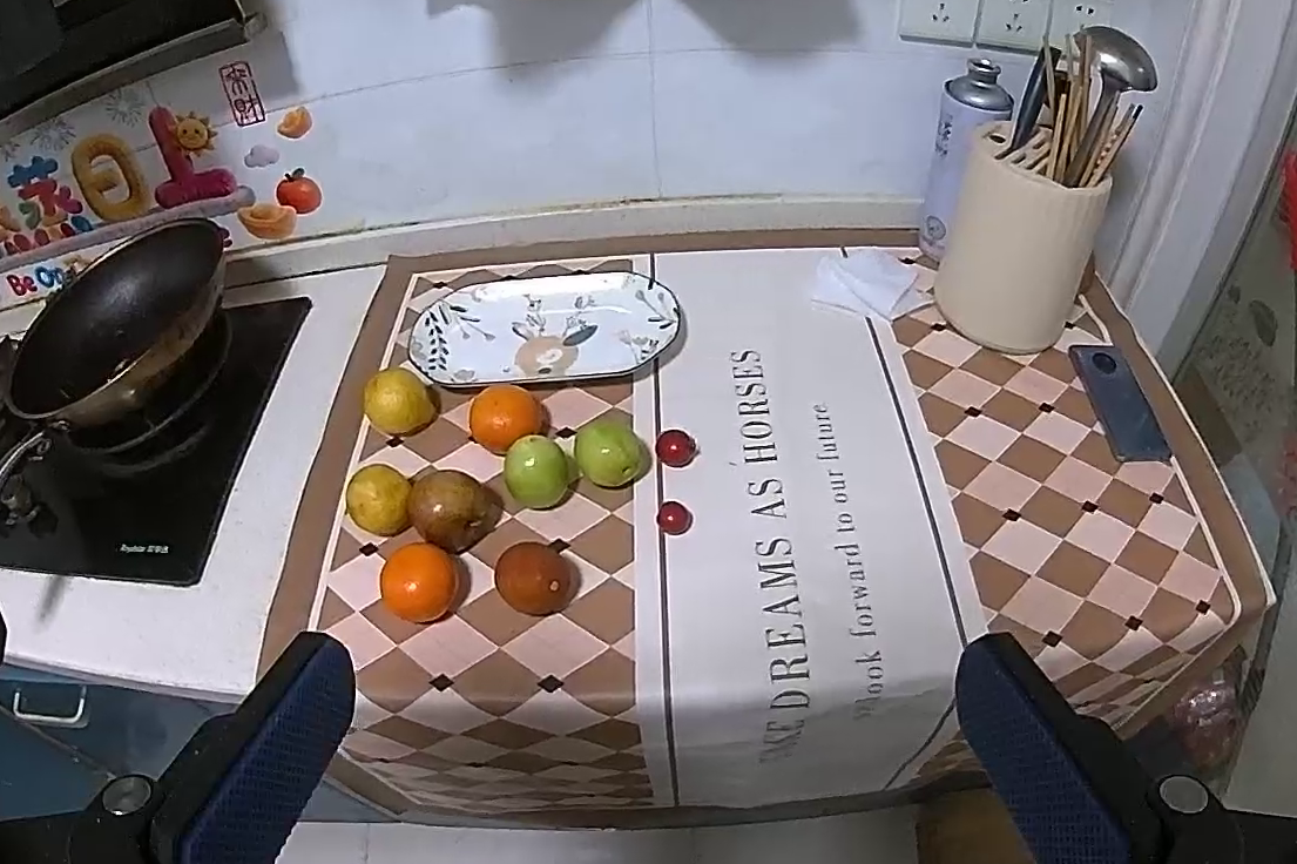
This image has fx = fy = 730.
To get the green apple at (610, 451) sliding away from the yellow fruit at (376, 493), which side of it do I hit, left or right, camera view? left
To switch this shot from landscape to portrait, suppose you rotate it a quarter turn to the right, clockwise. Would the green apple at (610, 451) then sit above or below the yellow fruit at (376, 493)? below
